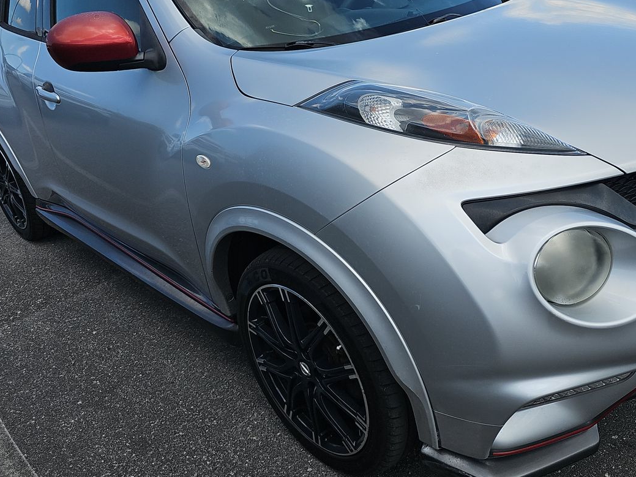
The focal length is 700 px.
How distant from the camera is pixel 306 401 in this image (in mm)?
2147

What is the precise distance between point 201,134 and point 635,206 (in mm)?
1231

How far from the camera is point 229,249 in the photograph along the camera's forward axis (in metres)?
2.24

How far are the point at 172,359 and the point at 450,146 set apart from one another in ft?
5.61

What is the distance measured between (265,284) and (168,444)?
2.53 feet

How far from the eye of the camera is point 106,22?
7.40 feet

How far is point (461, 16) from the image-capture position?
94.1 inches

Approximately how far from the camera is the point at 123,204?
8.83 feet

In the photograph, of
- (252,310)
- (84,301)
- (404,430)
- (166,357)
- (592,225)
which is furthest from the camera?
(84,301)

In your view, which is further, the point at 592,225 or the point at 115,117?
the point at 115,117

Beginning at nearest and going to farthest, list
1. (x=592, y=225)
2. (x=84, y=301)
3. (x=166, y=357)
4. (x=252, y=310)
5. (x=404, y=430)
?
(x=592, y=225)
(x=404, y=430)
(x=252, y=310)
(x=166, y=357)
(x=84, y=301)

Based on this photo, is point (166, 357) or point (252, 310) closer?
point (252, 310)

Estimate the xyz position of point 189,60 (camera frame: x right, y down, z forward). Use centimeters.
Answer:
(-40, -56, 222)

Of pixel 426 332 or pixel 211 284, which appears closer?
pixel 426 332

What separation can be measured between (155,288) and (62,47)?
94 centimetres

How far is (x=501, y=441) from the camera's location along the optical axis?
64.4 inches

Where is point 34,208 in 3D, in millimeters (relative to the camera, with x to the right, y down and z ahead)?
(-1570, -169, 3982)

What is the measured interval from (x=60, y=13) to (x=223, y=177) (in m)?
1.58

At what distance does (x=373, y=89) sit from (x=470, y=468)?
0.99 meters

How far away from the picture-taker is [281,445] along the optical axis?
2.35m

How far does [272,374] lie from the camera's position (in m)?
2.29

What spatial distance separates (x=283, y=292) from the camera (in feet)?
6.63

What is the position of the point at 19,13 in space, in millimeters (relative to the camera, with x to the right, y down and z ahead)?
(-1489, -1129, 3562)
